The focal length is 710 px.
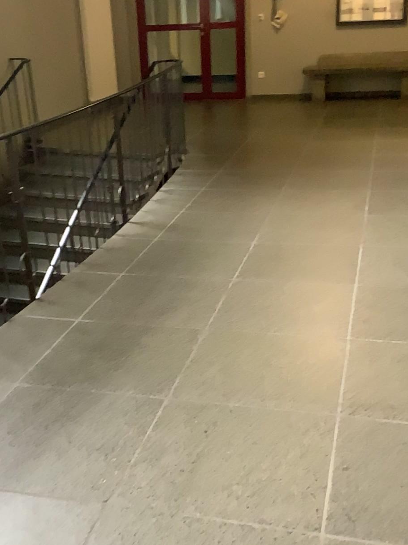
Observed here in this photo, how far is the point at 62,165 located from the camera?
420 centimetres

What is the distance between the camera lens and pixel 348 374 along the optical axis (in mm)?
3028

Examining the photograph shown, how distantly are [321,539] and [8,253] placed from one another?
2340mm

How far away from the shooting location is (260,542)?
6.87 feet

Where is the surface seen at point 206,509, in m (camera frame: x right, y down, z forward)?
(0.01, 0.76, 2.25)

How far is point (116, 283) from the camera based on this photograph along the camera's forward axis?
4.13m

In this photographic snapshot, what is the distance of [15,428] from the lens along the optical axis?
274 cm

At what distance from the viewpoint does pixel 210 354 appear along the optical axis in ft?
10.7

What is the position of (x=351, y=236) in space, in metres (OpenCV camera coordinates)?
(0.98, -0.24, 4.77)

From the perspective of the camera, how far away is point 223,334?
3439 mm

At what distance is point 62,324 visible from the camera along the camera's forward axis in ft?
11.9

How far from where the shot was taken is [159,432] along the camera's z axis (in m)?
2.69

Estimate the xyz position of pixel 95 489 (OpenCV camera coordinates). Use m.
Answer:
(-0.37, 0.73, 2.38)

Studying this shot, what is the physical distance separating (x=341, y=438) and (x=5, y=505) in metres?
1.20
